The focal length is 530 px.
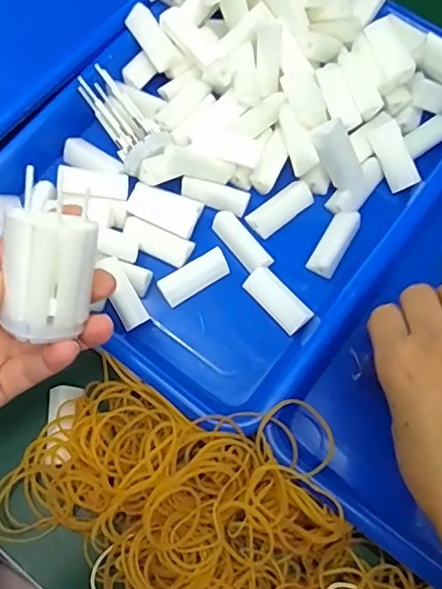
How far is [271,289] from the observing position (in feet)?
1.112

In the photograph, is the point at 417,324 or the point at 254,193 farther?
the point at 254,193

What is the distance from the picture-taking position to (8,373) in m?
0.258

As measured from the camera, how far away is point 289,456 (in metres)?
0.291

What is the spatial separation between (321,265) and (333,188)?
63mm

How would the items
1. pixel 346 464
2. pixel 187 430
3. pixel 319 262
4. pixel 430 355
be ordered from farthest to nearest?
1. pixel 319 262
2. pixel 346 464
3. pixel 187 430
4. pixel 430 355

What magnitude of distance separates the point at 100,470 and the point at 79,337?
0.085 meters

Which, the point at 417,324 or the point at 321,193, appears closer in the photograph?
the point at 417,324

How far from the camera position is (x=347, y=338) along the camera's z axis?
33.7 centimetres

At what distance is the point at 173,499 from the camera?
0.948 ft

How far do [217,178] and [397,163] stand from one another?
12.5 centimetres

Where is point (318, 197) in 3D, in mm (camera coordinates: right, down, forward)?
(68, -67, 375)

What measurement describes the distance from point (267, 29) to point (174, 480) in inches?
11.71

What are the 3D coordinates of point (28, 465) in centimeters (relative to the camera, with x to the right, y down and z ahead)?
(-11.2, 9.9, 30.3)

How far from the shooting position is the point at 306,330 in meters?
0.337

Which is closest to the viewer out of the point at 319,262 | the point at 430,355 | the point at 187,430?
the point at 430,355

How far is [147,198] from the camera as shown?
0.360 meters

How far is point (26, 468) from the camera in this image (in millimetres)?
302

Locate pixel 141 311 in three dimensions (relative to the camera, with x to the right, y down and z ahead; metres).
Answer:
(-0.050, 0.011, 0.331)

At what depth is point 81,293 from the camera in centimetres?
24.1

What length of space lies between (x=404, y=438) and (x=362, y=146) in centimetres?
21.5

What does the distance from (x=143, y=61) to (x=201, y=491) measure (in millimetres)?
303

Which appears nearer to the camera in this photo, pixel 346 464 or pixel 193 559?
pixel 193 559
